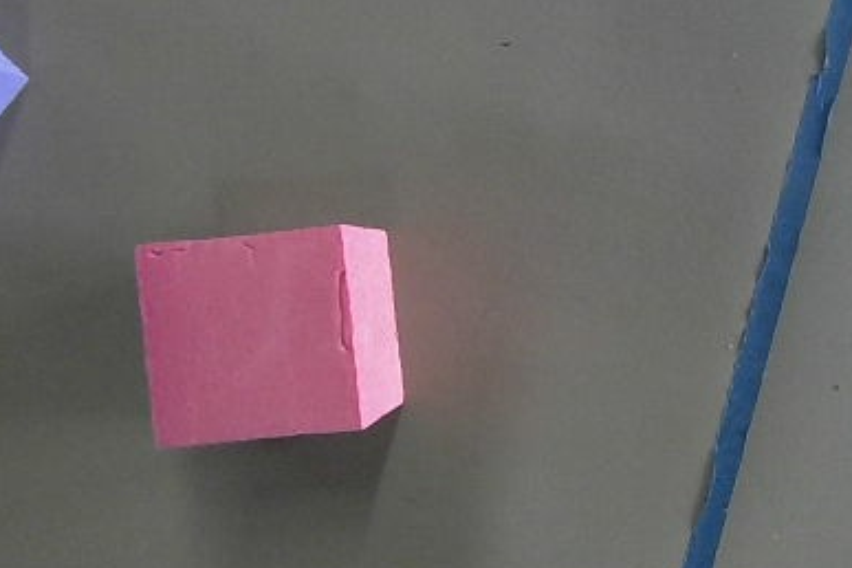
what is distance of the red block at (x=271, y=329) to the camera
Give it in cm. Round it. I'd say 29 centimetres.
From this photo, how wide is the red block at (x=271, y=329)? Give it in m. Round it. The red block at (x=271, y=329): about 0.08 metres.
